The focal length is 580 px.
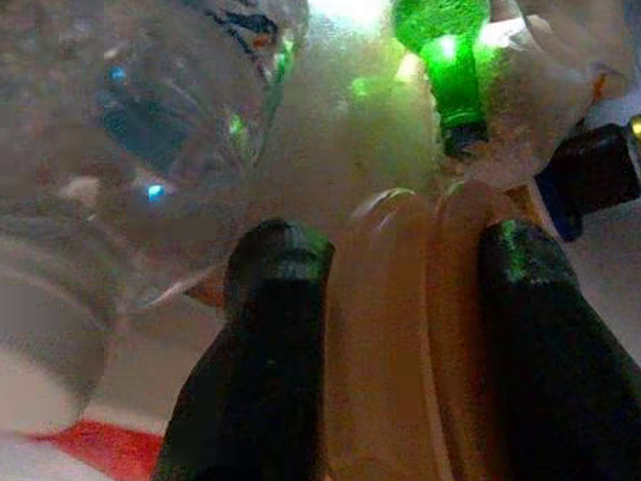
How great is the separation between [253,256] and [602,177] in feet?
1.399

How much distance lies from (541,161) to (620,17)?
0.107m

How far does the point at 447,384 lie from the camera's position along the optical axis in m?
0.069

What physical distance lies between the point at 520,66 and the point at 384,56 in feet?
0.290

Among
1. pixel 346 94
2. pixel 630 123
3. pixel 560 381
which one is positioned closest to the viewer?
pixel 560 381

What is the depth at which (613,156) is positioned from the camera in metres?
0.431

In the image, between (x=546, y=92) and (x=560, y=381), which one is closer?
(x=560, y=381)

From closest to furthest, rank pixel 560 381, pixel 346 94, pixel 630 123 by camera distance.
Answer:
1. pixel 560 381
2. pixel 346 94
3. pixel 630 123

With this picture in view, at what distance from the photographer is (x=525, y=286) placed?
72 mm

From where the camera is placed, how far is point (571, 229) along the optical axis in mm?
462

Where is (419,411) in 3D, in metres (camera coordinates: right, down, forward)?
(0.012, 0.020, 0.068)

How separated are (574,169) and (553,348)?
42.6 centimetres

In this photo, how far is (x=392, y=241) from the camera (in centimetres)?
8.7

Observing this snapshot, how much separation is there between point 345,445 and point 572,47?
1.180 ft

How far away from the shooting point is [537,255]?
0.251ft

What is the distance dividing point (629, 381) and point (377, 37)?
0.347 m

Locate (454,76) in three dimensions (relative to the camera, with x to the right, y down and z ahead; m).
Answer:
(0.087, -0.106, 0.362)

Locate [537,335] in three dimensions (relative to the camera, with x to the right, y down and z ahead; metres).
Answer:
(0.025, 0.011, 0.065)

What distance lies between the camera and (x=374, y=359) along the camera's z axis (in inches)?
2.94

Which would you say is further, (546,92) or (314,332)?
(546,92)

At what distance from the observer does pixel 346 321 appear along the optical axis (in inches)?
3.16

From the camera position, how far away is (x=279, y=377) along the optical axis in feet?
0.211

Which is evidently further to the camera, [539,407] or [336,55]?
[336,55]
